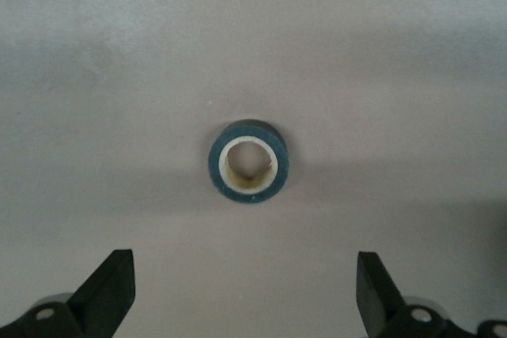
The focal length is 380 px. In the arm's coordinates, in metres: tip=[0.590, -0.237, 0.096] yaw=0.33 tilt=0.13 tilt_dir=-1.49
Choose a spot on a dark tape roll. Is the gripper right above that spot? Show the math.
Dark tape roll: pixel (252, 161)
Going straight down, the gripper lands at: (257, 199)
Gap right in the image ≈ -0.004 m
Gap up in the image ≈ 0.022 m
Image right, in the arm's axes = (cos(yaw), sin(yaw)) = (cos(0.33), sin(0.33)) = (0.946, 0.324)
Image up, in the arm's axes = (-sin(yaw), cos(yaw)) = (-0.324, 0.946)
Move = gap right × image right + gap up × image up = -0.004 × (0.946, 0.324) + 0.022 × (-0.324, 0.946) = (-0.011, 0.020) m
Target = tip + move = (0.590, -0.237) + (-0.011, 0.020) = (0.579, -0.217) m
Distance to move = √((-0.011)² + 0.020²) = 0.023 m
Lined up (within 0.02 m)? 0.023 ≥ 0.02, so no
